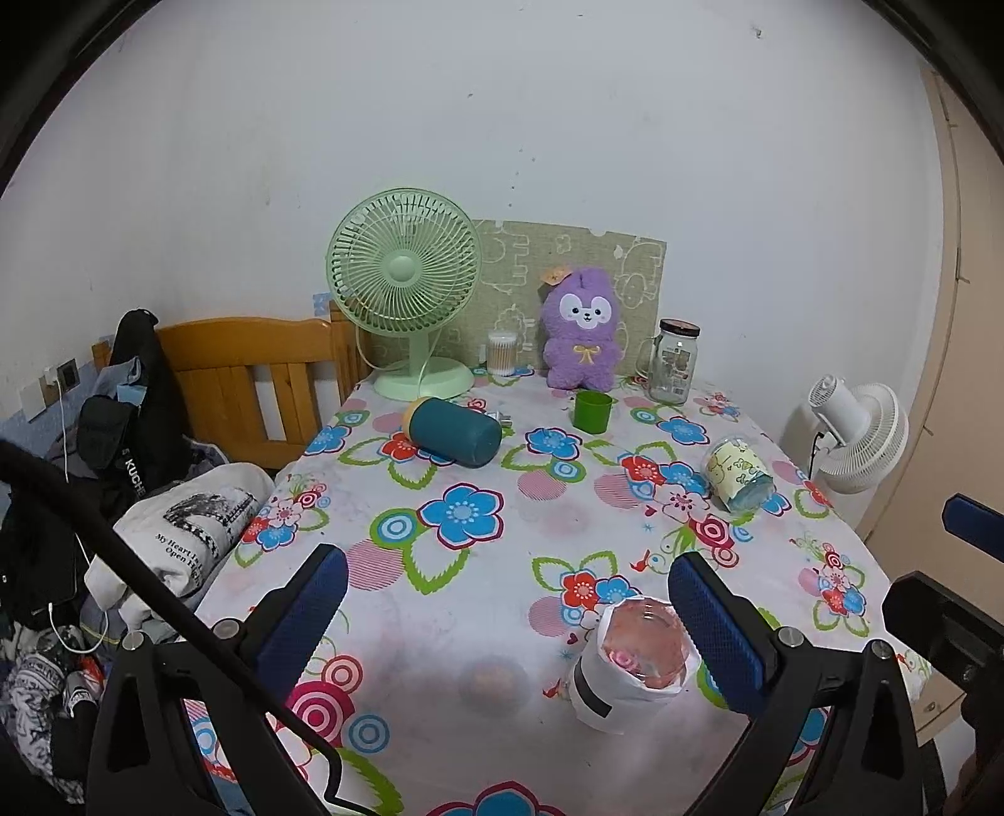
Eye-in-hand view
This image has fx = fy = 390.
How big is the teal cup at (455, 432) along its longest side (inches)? 4.9 in.
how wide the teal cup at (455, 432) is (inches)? 2.7 in.
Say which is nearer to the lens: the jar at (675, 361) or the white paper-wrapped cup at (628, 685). The white paper-wrapped cup.
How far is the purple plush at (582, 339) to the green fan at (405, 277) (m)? 0.315 m.
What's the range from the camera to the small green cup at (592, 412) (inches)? 20.5 in.
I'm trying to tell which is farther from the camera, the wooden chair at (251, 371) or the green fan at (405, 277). The wooden chair.
